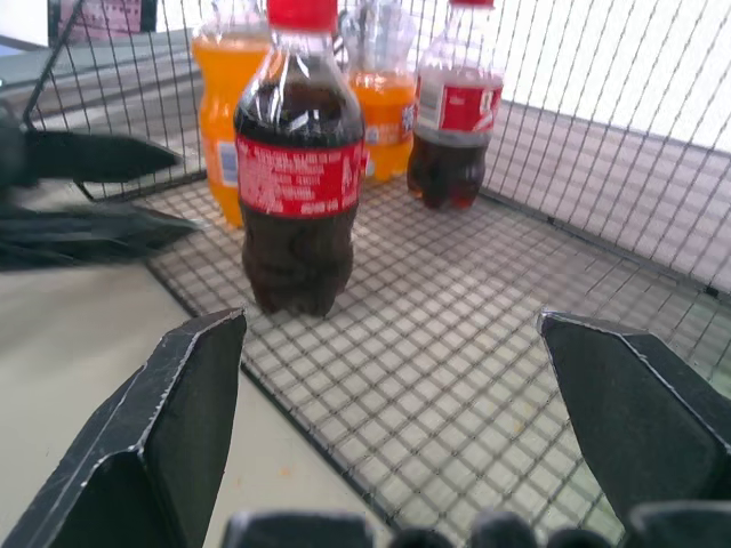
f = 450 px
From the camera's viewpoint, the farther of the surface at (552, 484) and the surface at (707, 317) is the surface at (707, 317).
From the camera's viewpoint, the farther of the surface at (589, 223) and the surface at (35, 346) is the surface at (589, 223).
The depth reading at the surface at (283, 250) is 238 mm.
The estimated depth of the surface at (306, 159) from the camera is 210 mm.
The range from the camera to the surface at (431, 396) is 226 mm.
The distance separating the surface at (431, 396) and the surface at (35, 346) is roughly 207 mm.
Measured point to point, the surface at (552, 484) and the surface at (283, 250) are 167 mm apart.
